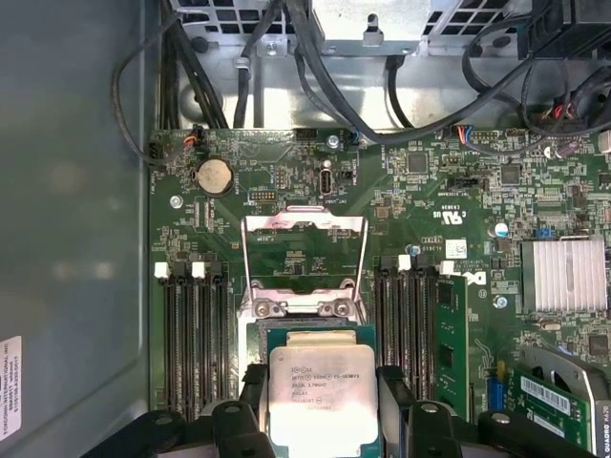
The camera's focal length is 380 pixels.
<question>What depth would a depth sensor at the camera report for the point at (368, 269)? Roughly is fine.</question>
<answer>23 cm</answer>
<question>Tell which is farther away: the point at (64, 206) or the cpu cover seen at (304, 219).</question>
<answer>the cpu cover seen at (304, 219)</answer>
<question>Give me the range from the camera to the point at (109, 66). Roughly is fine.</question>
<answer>18 cm</answer>
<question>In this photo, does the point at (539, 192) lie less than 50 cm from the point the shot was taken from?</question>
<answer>yes</answer>
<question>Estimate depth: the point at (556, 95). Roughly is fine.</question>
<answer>24 cm</answer>
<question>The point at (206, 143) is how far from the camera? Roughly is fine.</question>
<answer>23 cm</answer>
